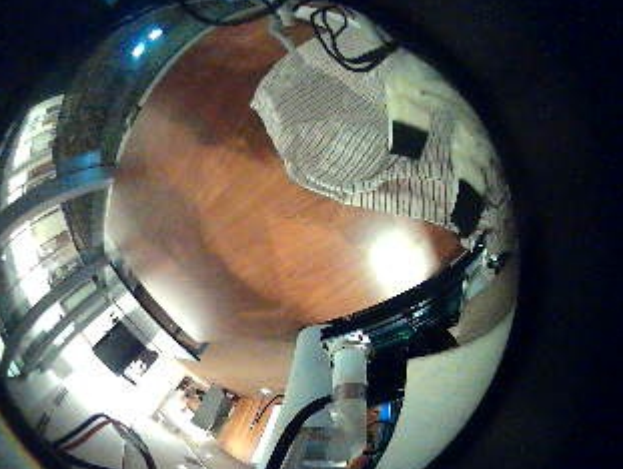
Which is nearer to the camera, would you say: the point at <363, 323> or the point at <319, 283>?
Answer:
the point at <319, 283>
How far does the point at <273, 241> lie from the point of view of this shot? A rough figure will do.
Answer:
about 23 centimeters
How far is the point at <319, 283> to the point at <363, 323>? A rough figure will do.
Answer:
about 23 centimeters
